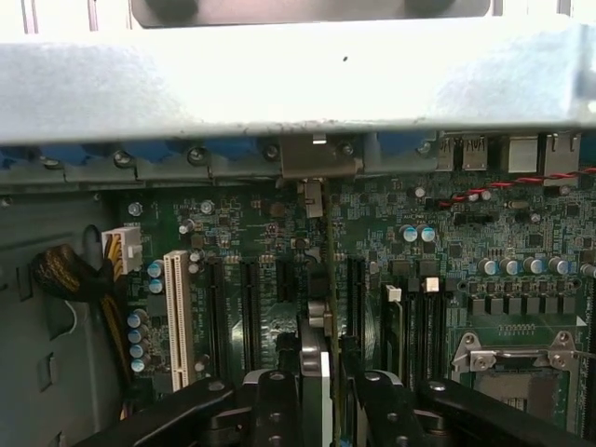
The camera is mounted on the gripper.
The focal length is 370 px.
lens-to-point at x=169, y=219 distance:
21.0 cm
the point at x=478, y=331 depth (from camera):
21.5 cm
the point at x=484, y=321 z distance from camera:
21.4 cm
direct distance the point at x=130, y=389–the point at x=269, y=429:
16.8 cm
camera range gap the point at x=203, y=267 over the point at x=269, y=429:
13.4 cm
